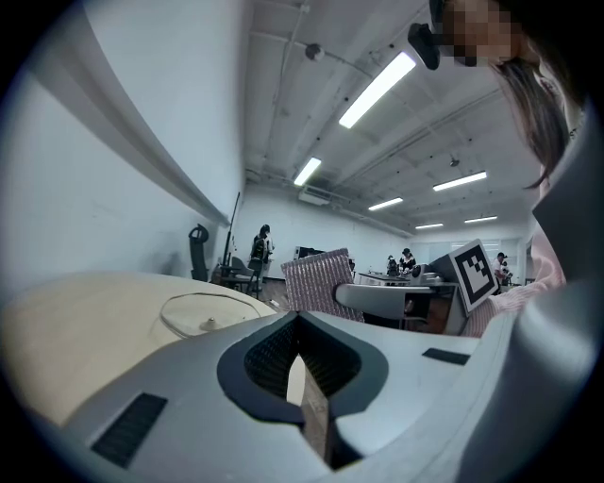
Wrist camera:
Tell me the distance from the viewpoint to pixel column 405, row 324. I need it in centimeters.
12.5 centimeters.
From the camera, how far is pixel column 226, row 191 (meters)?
2.285 meters.
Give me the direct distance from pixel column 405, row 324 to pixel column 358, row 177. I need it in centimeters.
417.3 centimeters.
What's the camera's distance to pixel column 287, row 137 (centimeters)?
261.4 centimeters.
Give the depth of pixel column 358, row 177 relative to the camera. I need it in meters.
3.607 meters.
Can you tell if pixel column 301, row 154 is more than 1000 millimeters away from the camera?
Yes.
